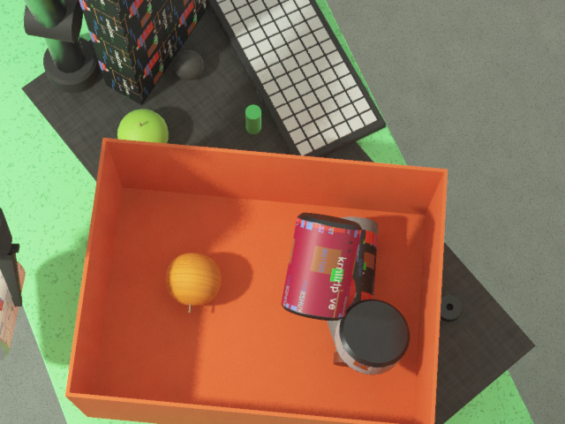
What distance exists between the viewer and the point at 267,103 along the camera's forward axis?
1.54 metres

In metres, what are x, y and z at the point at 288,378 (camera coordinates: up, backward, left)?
(-0.205, -1.447, -0.007)

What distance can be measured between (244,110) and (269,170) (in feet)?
0.58

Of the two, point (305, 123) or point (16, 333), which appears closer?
point (305, 123)

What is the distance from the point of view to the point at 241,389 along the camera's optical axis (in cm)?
144.1

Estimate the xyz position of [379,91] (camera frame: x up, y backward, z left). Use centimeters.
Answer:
(26.0, -253.0, -20.8)

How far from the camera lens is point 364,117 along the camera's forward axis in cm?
153.7

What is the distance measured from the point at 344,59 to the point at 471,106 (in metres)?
1.01

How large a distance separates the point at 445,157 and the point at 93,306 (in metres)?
1.27

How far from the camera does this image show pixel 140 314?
146.8cm

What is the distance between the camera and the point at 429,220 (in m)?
1.46

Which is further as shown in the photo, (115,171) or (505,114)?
(505,114)

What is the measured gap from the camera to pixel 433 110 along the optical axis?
2518 mm

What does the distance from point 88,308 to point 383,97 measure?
4.295 ft

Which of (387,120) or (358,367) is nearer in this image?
(358,367)

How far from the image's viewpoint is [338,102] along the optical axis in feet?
5.06

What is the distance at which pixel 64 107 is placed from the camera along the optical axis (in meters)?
1.55
